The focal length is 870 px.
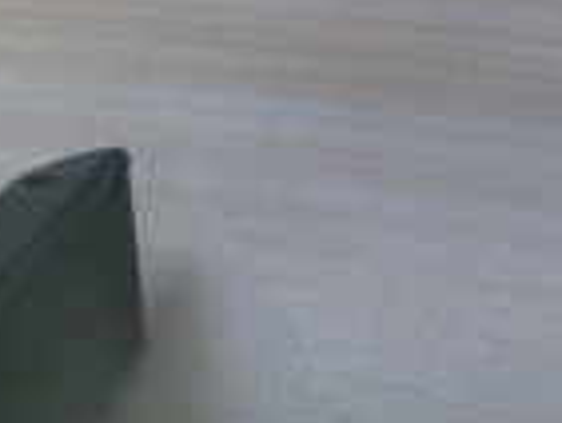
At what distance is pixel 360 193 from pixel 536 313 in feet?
0.088

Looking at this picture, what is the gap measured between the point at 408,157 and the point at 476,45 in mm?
20

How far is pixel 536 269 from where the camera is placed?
10.5 centimetres

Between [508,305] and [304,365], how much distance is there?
1.00 inches

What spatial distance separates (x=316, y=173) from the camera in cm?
11.4

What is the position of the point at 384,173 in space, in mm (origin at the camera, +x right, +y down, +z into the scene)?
(14, -5, 113)

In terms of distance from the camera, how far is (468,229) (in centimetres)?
10.8

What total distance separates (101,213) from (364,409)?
3.8 centimetres

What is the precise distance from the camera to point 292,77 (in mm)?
120

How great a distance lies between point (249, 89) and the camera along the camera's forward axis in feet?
0.395

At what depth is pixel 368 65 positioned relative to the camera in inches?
4.72

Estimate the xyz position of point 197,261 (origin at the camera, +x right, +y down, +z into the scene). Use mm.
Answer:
(-10, 6, 111)

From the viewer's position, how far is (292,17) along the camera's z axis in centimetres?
12.5

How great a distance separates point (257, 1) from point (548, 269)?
57 mm

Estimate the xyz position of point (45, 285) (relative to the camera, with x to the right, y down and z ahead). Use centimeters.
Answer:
(-1.9, 0.6, 7.6)

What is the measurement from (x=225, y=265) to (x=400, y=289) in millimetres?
22

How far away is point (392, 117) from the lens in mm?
116

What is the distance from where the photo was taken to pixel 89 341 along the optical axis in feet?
0.276
